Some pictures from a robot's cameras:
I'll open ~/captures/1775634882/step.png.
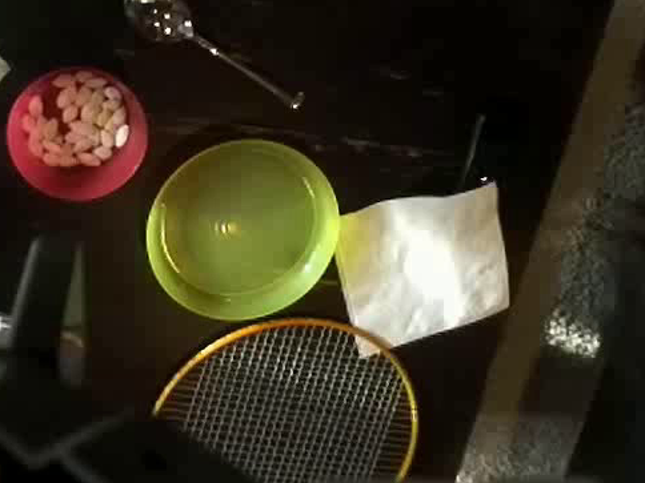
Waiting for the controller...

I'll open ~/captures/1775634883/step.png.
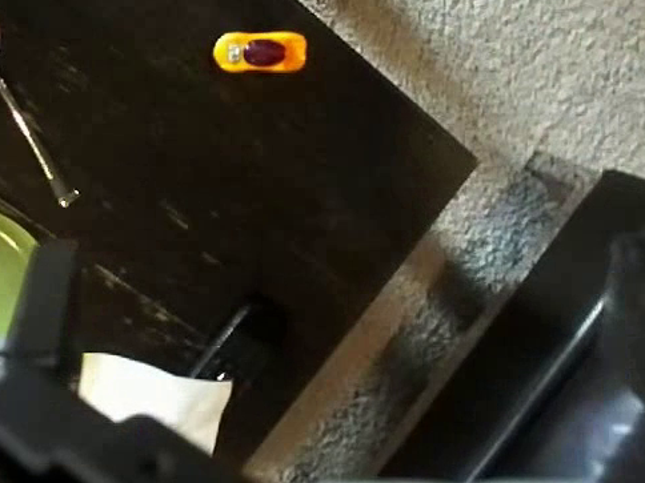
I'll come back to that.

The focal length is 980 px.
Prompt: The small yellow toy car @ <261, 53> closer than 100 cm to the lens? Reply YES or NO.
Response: YES

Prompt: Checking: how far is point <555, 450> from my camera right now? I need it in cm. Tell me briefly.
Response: Close to 110.3 cm.

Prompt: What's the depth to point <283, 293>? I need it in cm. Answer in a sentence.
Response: It's about 84.6 cm away.

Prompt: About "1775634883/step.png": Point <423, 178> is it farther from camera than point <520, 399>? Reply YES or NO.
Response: NO

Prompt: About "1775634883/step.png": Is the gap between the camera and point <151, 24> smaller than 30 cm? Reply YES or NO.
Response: NO

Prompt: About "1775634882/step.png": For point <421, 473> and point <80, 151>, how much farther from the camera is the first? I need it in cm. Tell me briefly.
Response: Just about 26.4 cm.

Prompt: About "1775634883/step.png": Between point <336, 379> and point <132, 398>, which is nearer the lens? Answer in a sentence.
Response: Point <132, 398> is closer to the camera.

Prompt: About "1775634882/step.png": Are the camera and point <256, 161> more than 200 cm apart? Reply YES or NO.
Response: NO

